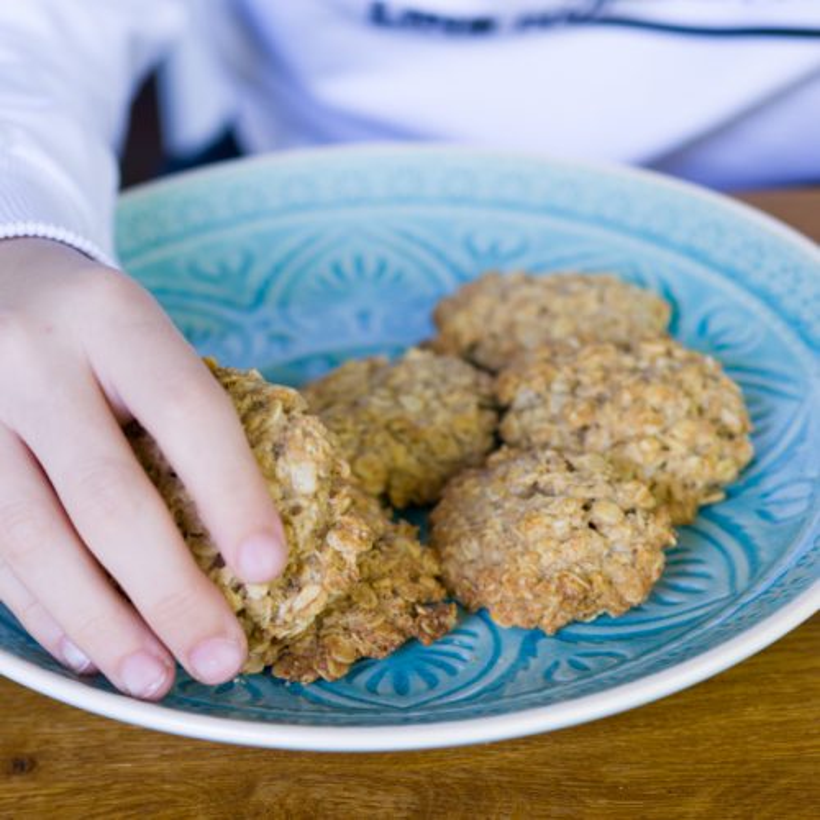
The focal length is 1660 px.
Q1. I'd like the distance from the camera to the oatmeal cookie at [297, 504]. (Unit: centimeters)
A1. The camera is 33.1 cm from the oatmeal cookie at [297, 504].

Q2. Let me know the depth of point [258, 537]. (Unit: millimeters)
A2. The depth is 309 mm.

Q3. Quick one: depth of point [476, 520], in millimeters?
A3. I'd say 370 mm.

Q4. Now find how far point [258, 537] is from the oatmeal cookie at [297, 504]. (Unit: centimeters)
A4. Estimated: 2.4 cm.

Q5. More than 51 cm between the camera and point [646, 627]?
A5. No

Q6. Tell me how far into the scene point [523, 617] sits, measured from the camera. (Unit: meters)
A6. I'd estimate 0.349 m.

